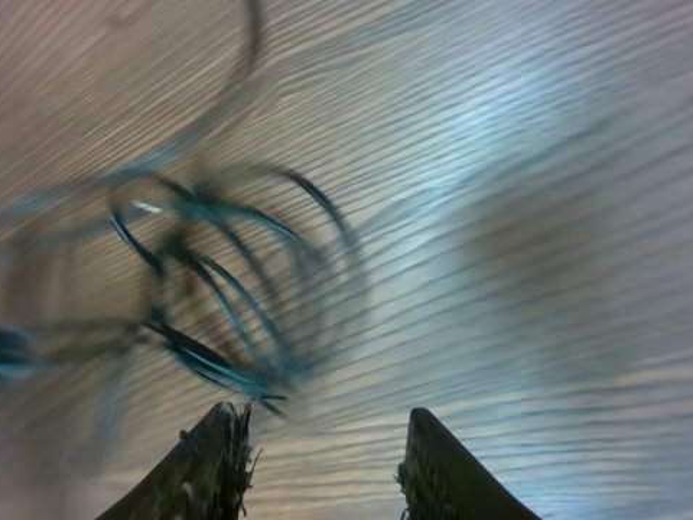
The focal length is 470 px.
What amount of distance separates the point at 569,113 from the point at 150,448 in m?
0.359

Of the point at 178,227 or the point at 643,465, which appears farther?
the point at 178,227

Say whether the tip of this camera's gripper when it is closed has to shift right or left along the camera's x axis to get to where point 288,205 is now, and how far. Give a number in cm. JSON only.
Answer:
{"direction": "left", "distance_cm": 3.3}

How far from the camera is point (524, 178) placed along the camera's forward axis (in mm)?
240

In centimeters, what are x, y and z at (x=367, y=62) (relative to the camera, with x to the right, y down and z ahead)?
(1.1, -10.8, 25.6)

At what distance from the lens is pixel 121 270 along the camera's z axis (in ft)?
1.100

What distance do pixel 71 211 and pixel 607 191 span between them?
351 mm

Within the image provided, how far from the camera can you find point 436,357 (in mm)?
270

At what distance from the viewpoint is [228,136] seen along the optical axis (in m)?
0.290

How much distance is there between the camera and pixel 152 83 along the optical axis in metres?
0.301

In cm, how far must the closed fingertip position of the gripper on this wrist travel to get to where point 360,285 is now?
18.5

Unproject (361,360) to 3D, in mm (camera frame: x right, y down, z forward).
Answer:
(9, 61, 286)

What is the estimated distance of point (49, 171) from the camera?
343mm

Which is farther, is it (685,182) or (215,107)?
(215,107)

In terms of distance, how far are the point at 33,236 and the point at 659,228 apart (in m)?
0.417

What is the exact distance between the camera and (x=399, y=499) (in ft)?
0.961

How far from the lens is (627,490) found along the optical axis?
0.816 ft

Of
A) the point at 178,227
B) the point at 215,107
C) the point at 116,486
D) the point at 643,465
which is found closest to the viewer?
the point at 643,465

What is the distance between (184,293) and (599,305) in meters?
0.253

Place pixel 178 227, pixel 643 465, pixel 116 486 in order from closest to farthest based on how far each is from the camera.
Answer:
pixel 643 465
pixel 178 227
pixel 116 486

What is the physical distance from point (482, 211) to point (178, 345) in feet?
0.739

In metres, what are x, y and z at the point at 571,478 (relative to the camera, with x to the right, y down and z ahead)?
(0.122, 0.119, 0.257)

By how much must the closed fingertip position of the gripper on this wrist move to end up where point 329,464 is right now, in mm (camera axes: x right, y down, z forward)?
(-8, 99, 210)

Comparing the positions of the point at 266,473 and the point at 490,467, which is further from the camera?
the point at 266,473

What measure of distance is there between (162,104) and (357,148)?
0.450 feet

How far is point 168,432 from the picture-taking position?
0.346 metres

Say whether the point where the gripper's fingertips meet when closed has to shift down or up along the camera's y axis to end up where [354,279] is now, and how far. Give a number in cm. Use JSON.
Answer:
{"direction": "up", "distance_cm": 2.3}
